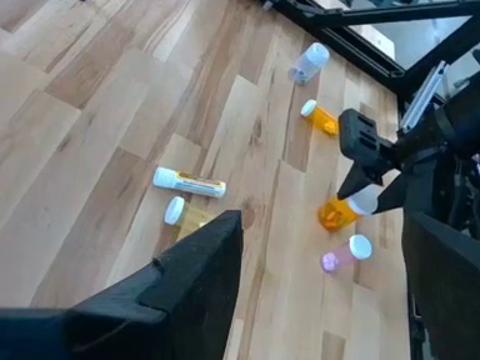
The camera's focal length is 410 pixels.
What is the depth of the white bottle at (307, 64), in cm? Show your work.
Real span ≈ 7.1 cm
Edges: (292, 80), (325, 47)
Span in pixels = √((325 − 292)² + (80 − 47)²) = 47 px
Distance = focal length × real span ÷ span in pixels = 410 × 7.1 ÷ 47 = 61.9 cm
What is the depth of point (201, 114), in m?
0.482
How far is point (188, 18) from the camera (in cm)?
55.3
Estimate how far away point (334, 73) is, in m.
0.705
